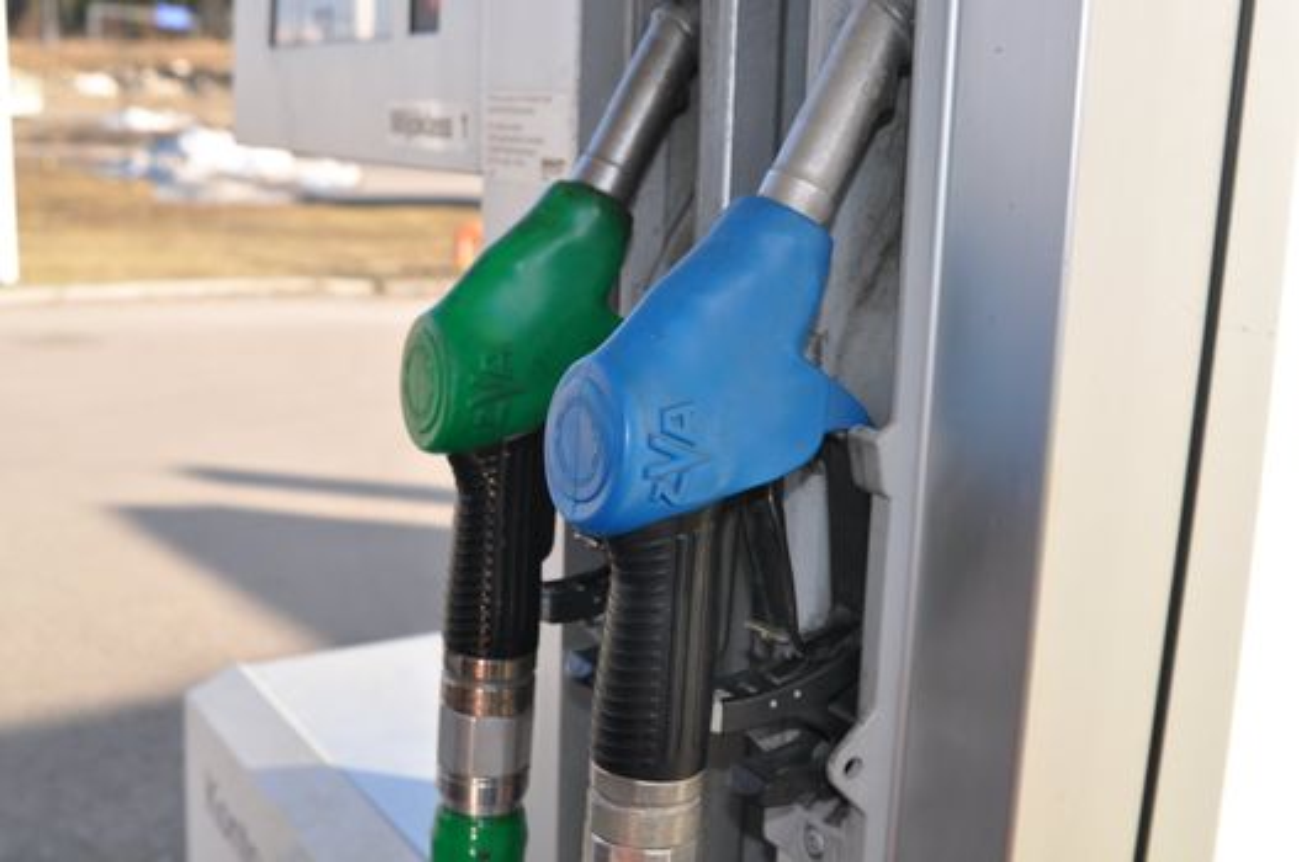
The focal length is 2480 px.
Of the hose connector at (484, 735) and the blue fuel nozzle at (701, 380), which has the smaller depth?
blue fuel nozzle
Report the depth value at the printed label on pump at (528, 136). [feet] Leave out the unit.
4.5
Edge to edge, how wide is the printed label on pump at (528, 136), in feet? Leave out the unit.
0.2
